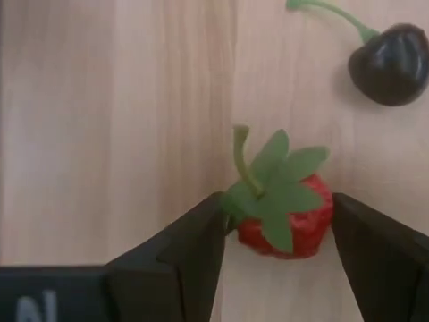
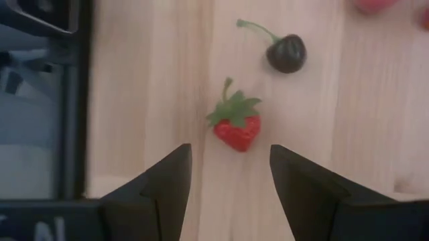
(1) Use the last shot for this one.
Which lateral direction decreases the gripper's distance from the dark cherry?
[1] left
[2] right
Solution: [2] right
